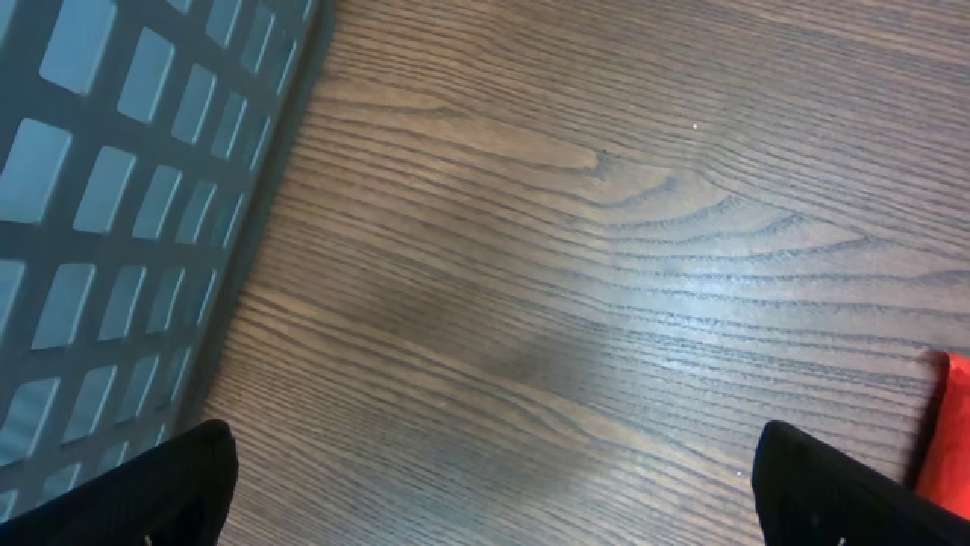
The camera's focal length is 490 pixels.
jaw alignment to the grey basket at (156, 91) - 10.2 centimeters to the left and 5.7 centimeters up
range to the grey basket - 15.1 centimeters
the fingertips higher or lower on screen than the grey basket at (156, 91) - lower
